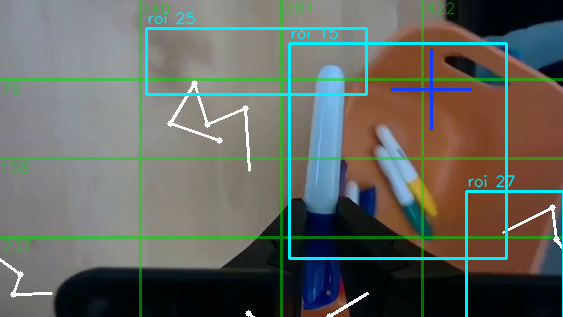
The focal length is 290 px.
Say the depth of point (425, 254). 2.5 in
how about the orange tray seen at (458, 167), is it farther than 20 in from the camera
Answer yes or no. No
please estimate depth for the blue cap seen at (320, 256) 3.6 in
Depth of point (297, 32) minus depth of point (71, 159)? 1.1 in
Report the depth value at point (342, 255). 3.2 in
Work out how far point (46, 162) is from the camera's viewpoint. 6.7 in
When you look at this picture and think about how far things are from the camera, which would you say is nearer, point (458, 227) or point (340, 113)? Point (340, 113)
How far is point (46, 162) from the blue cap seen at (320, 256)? 7.0 in
